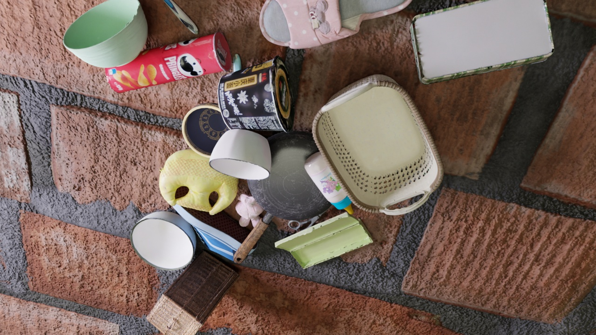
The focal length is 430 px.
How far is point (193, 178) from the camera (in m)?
0.875
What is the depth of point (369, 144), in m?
0.713
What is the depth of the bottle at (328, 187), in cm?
82.6
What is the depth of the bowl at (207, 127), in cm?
86.2
